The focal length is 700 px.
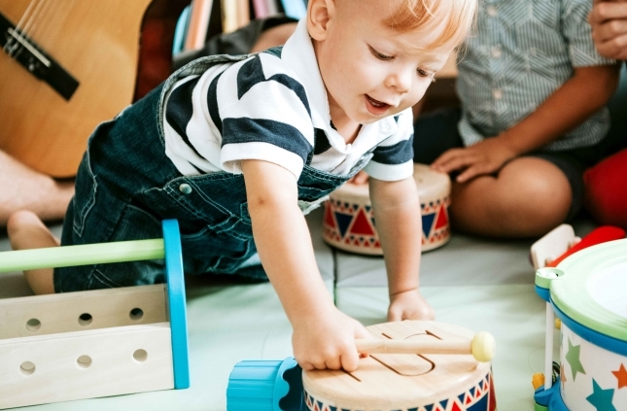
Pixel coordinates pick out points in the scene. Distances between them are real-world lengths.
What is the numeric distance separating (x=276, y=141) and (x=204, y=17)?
972 millimetres

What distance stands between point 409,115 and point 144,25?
49 centimetres

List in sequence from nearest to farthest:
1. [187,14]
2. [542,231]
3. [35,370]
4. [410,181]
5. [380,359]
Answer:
[380,359]
[35,370]
[410,181]
[542,231]
[187,14]

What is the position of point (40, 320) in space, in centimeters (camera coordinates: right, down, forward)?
(-32, 13, 82)

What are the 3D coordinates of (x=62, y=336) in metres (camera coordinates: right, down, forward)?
(-0.26, 0.14, 0.73)

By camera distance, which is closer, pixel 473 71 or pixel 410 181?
pixel 410 181

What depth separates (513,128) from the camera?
3.91 feet

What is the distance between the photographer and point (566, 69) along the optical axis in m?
1.17

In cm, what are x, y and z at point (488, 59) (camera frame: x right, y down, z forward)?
(30, -25, 122)

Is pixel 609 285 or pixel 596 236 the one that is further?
pixel 596 236

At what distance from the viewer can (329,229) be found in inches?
45.3

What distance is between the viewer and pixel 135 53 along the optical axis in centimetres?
113

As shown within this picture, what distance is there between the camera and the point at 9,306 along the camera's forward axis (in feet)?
2.66

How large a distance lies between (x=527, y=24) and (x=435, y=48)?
57 cm

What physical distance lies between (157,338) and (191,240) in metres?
0.20

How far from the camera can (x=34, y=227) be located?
1.05 metres

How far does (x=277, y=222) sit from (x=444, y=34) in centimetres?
24

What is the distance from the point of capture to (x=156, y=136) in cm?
84

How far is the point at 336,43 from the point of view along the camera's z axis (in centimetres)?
69

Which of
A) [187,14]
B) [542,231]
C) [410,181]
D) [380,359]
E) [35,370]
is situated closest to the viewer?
[380,359]

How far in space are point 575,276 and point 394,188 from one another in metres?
0.30

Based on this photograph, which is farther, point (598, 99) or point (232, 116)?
point (598, 99)

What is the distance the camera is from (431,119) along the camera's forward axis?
136cm
